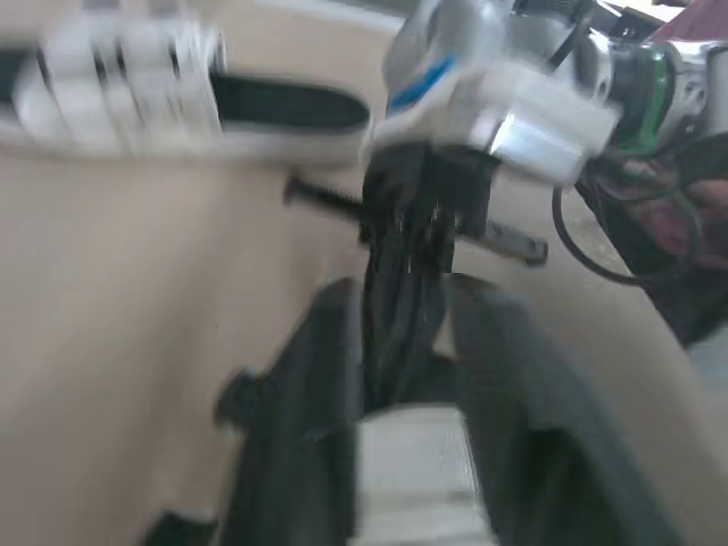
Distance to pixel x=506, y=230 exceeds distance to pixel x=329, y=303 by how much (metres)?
about 0.115 meters
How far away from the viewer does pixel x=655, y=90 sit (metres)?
about 0.247 meters
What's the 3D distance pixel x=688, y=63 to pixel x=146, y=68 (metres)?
about 0.308 meters
